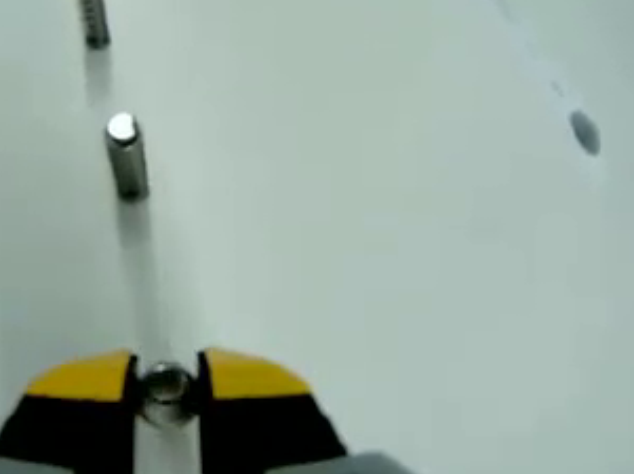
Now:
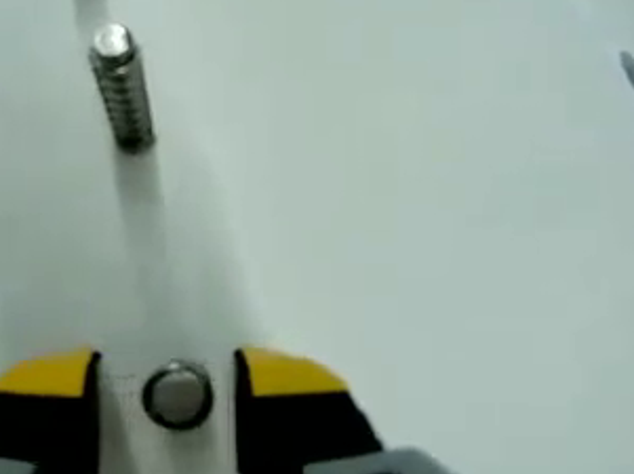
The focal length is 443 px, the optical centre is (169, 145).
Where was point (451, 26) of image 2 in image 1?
[412, 94]
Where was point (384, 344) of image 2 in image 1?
[330, 366]
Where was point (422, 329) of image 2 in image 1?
[363, 355]
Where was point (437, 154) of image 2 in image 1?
[386, 211]
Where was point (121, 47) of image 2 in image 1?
[128, 133]
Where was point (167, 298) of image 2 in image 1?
[155, 322]
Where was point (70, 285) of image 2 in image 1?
[78, 310]
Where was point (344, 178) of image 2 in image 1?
[303, 230]
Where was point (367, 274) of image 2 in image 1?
[318, 309]
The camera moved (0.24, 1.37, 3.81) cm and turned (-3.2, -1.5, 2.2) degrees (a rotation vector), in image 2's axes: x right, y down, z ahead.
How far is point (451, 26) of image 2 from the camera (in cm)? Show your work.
Match in image 1: (412, 94)
Lens distortion: too large to triangulate
Depth ≈ 19.6 cm
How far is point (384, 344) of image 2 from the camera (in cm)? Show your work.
Match in image 1: (330, 366)
Lens distortion: too large to triangulate
Depth ≈ 13.0 cm
